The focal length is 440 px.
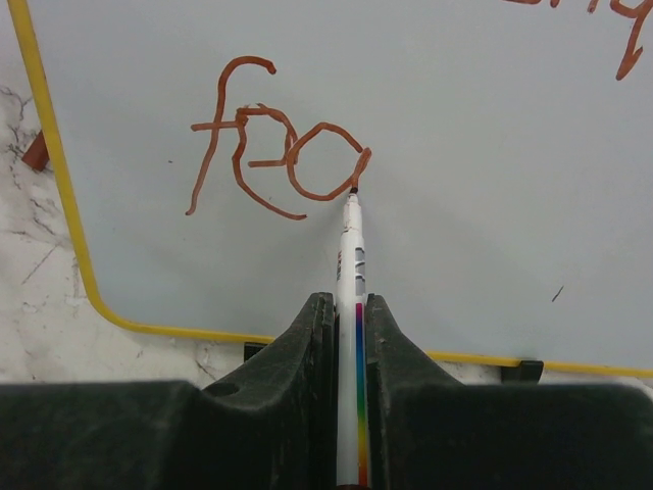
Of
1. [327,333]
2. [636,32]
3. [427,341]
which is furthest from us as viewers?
[427,341]

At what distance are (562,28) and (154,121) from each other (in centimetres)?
16.3

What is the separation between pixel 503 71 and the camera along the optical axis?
0.166 m

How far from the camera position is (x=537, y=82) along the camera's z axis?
16.7 cm

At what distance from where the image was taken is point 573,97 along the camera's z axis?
170 mm

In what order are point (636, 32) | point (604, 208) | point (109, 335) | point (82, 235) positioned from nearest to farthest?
1. point (636, 32)
2. point (604, 208)
3. point (82, 235)
4. point (109, 335)

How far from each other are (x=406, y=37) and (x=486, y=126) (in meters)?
0.049

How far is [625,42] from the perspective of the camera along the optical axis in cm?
15.7

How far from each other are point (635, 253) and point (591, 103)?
0.088m

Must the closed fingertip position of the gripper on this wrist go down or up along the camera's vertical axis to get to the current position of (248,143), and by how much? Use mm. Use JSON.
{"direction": "up", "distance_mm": 62}

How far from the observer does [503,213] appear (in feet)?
0.660

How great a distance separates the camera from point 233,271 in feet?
0.752

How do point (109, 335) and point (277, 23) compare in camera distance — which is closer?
point (277, 23)

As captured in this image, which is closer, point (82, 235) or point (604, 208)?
point (604, 208)

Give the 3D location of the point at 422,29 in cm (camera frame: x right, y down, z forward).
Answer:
(3.6, -8.0, 16.1)

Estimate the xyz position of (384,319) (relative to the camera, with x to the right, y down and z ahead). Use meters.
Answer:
(0.016, 0.020, 0.118)

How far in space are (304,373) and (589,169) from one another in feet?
0.547

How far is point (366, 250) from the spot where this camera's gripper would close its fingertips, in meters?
0.072

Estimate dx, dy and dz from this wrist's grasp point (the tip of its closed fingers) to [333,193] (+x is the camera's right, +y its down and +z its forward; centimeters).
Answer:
(-0.6, -4.3, 5.2)

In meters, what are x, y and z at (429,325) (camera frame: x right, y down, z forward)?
(0.058, 0.045, 0.243)

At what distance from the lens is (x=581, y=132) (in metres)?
0.177

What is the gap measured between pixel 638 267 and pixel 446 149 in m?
0.125

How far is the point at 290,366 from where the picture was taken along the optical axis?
8.7cm

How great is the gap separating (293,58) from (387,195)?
6.9 centimetres

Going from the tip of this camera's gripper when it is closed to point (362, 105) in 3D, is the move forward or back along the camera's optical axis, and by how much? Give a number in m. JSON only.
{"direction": "forward", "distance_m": 0.029}

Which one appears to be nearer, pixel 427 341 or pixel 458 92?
pixel 458 92

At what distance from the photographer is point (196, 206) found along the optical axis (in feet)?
0.687
